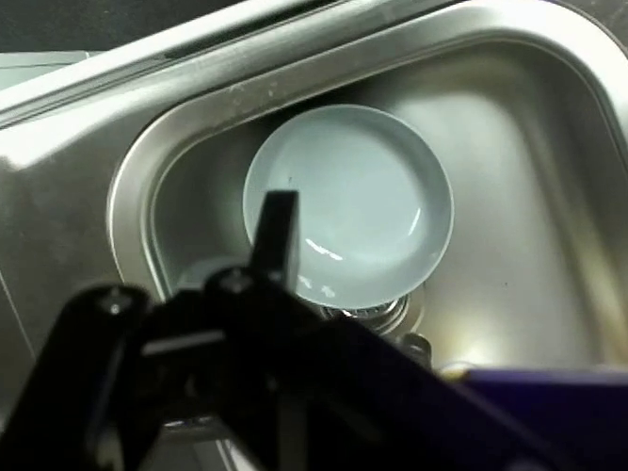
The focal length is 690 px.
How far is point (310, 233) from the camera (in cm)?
65.0
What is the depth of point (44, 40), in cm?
137.0
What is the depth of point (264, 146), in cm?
57.8
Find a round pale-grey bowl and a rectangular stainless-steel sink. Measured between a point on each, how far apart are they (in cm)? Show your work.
Round pale-grey bowl: pixel (360, 192), depth ≈ 64.1 cm
Rectangular stainless-steel sink: pixel (543, 220), depth ≈ 63.3 cm
Offset in the image plane ≈ 17.0 cm
Depth offset = 64.1 - 63.3 = 0.8 cm
Distance = √(offset in the image plane² + depth offset²) = √(17.0² + 0.8²) = 17.0 cm
